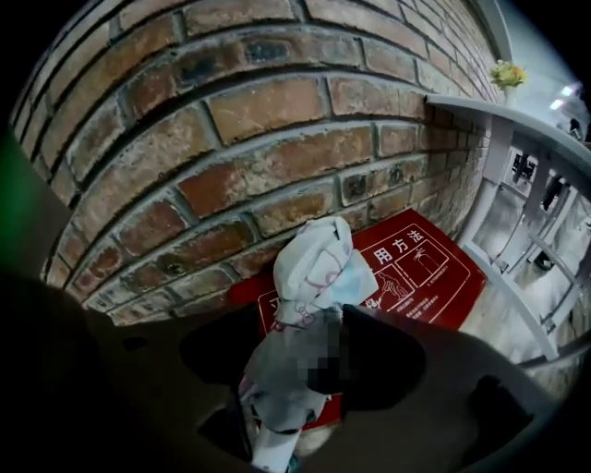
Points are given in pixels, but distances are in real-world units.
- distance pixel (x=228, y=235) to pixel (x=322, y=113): 17.5 centimeters
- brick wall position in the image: (x=259, y=119)
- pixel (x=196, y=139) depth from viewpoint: 9.4 centimeters
